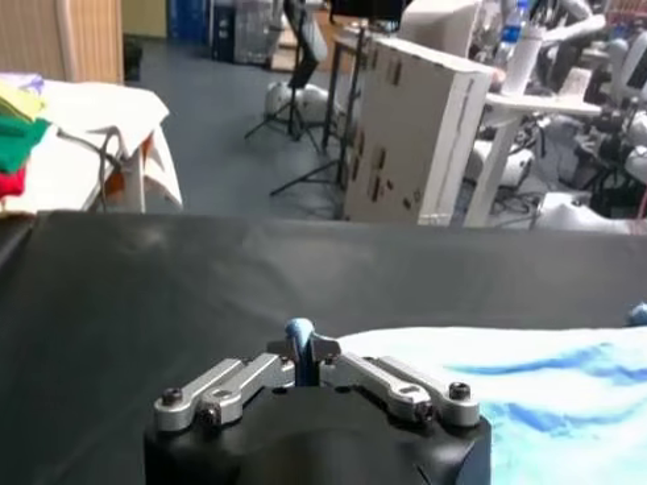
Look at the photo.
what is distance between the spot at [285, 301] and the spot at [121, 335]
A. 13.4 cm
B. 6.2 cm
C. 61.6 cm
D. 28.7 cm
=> A. 13.4 cm
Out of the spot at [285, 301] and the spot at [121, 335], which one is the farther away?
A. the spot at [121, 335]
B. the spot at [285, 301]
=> B. the spot at [285, 301]
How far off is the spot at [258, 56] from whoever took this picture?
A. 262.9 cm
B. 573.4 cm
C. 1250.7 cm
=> B. 573.4 cm
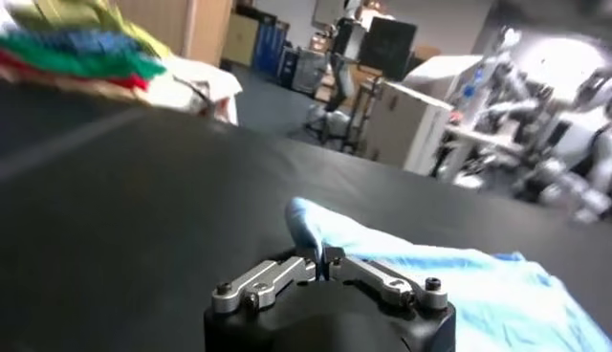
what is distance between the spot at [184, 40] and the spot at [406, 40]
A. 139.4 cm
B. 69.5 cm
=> A. 139.4 cm
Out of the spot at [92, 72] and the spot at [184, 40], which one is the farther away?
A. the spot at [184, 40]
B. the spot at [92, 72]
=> A. the spot at [184, 40]
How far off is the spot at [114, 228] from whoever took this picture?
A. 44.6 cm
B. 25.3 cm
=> B. 25.3 cm
